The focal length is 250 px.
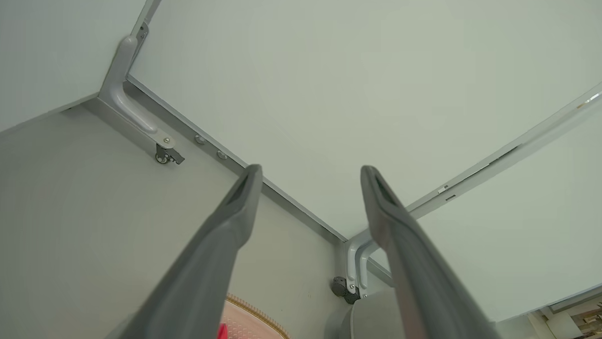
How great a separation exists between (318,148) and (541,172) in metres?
0.71

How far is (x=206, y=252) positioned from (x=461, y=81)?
2.444 feet

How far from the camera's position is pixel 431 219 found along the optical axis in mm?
883

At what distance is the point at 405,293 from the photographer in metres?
0.07

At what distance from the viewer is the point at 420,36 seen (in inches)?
22.21

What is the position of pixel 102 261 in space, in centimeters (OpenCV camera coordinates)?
(-38.2, 17.7, 46.8)

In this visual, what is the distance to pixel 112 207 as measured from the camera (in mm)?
531

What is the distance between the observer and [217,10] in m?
0.57

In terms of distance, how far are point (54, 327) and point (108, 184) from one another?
0.947 feet

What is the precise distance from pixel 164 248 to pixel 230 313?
0.23 meters

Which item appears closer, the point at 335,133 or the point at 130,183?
the point at 130,183

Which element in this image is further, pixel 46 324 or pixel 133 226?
pixel 133 226

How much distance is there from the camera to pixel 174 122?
0.81 m

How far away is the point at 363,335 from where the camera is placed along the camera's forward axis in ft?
2.02

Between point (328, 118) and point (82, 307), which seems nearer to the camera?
point (82, 307)

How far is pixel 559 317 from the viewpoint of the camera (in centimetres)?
358.9

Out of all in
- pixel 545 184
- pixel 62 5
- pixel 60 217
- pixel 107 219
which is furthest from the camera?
pixel 545 184

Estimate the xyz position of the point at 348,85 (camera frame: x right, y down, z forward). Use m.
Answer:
(0.127, -0.225, 0.644)

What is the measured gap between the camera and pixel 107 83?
0.55 metres

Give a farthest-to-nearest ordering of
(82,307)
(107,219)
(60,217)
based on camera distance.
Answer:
(107,219), (60,217), (82,307)

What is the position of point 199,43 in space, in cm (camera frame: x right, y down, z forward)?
(-26.1, -32.4, 61.3)

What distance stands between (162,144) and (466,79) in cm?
80.8

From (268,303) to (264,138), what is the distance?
1.510ft
